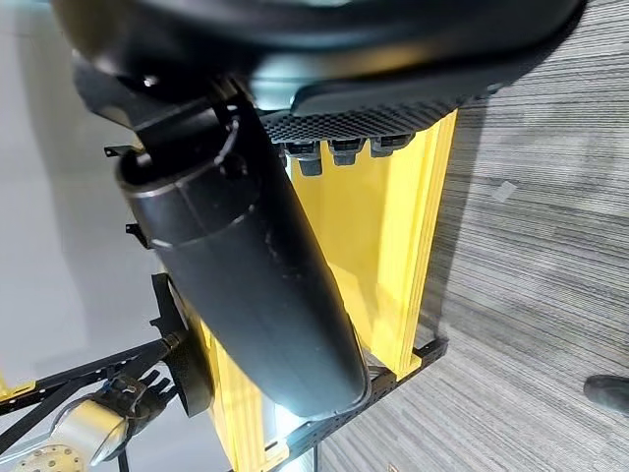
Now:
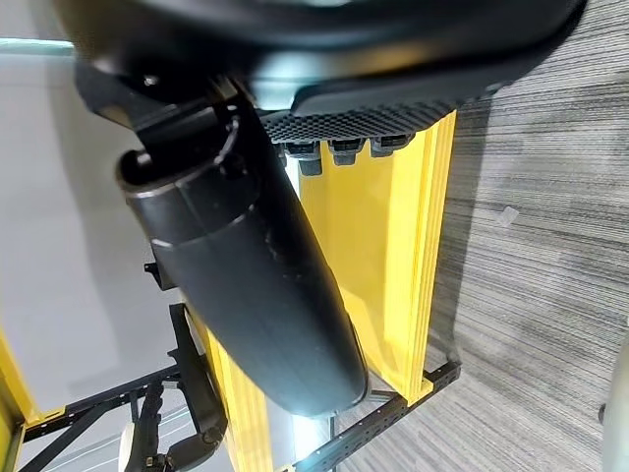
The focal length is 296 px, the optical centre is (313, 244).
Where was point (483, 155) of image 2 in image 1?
[482, 128]
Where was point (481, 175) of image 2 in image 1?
[479, 149]
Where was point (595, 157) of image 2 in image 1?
[595, 130]
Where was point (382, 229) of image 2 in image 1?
[379, 201]
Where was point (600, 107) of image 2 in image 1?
[604, 78]
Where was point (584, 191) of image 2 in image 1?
[582, 164]
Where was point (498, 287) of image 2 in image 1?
[490, 263]
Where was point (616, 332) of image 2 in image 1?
[606, 306]
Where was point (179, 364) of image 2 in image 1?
[163, 335]
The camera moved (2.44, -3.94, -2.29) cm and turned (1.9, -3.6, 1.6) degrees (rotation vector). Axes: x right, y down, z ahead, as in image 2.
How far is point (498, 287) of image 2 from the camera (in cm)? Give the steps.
Same point in image 1: (490, 263)
Lens distortion: small
Corrected for the turn = (490, 263) rotated by (-1.9, 3.6, -1.6) degrees = (517, 268)
Disparity in x = 517 - 498 = 19 px
Pixels from centre = 517 - 313 = 204 px
Depth = (focal length * move right - pixels from centre * move ahead) / disparity = (296 * 2.44 - 204 * (-2.29)) / 19 = (722.24 - (-467.16)) / 19 = 1189.4 / 19 = 62.6 cm
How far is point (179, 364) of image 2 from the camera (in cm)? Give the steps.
Same point in image 1: (163, 335)
Lens distortion: small
Corrected for the turn = (163, 335) rotated by (-1.9, 3.6, -1.6) degrees = (187, 347)
Disparity in y = 347 - 364 = -17 px
Pixels from centre = 347 - 244 = 103 px
Depth = (focal length * move down - pixels from centre * move ahead) / disparity = (296 * (-3.94) - 103 * (-2.29)) / (-17) = (-1166.24 - (-235.87)) / (-17) = -930.37 / (-17) = 54.7 cm
